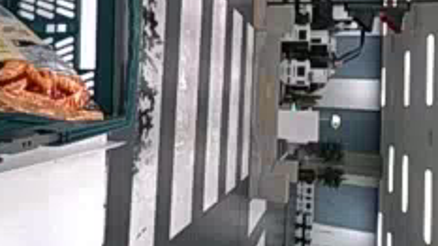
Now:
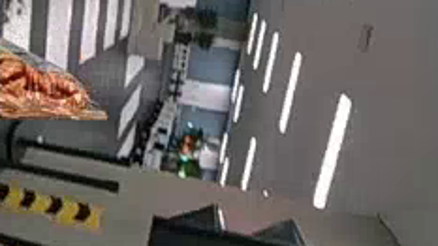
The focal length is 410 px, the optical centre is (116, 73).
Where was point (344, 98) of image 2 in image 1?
out of view
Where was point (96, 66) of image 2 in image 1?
[219, 214]
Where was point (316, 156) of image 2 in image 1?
out of view
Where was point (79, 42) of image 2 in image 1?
[202, 187]
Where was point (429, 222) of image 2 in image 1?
out of view
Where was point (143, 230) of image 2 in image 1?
out of view
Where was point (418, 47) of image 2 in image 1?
out of view
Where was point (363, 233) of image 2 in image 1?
out of view
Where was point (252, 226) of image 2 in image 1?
out of view
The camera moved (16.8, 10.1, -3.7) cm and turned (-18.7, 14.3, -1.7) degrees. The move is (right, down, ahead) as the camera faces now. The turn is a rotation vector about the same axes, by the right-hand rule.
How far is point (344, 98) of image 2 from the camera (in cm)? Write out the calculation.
In image 1: out of view, so can't triangulate
Depth ≈ 394.4 cm
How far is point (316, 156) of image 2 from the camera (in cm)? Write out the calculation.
In image 1: out of view, so can't triangulate
Depth ≈ 450.8 cm
